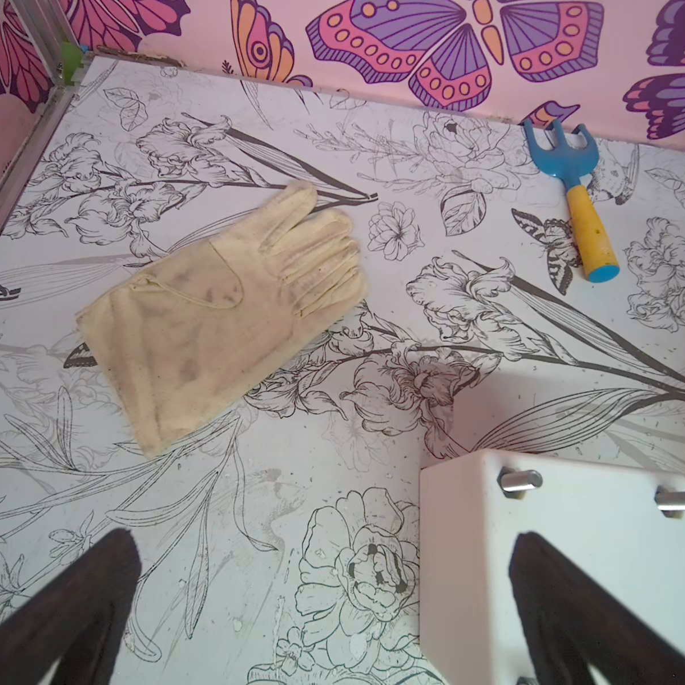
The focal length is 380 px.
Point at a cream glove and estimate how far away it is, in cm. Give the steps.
Location: (224, 314)
Edges: (112, 388), (352, 225)
Size in pixels = √((352 − 112)² + (388 − 225)²) = 290 px
Physical size ≈ 23.7 cm
Depth = focal length × physical size / size in pixels = 380 × 23.7 / 290 = 31.1 cm
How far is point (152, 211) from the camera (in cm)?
36.3
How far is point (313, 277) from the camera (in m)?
0.336
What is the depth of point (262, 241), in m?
0.349
